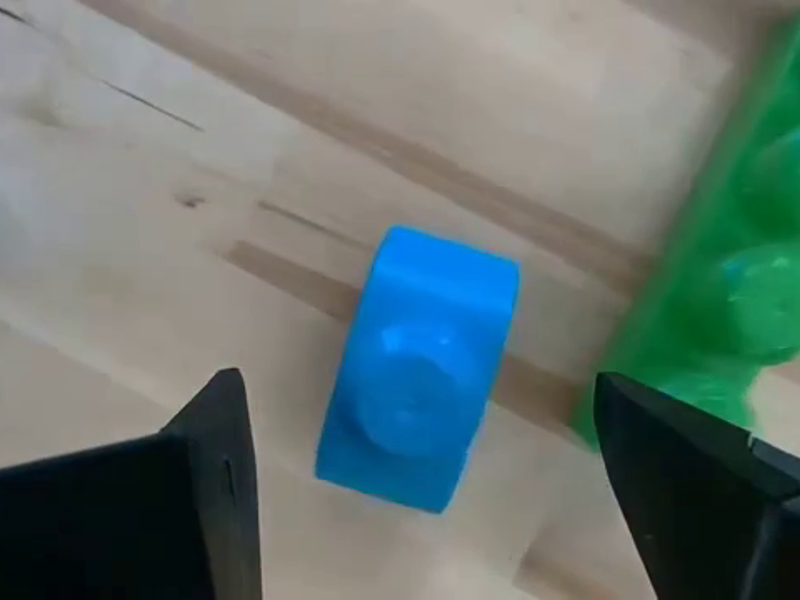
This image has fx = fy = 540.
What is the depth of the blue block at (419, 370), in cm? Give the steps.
Actual span ≈ 3.0 cm
Edge pixels: (346, 347), (489, 393)
Span in the image = √((489 - 346)² + (393 - 347)²) = 150 px
Distance = focal length × actual span / span in the image = 540 × 3.0 / 150 = 10.8 cm
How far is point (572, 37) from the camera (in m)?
0.147
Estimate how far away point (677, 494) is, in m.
0.078
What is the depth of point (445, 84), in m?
0.147
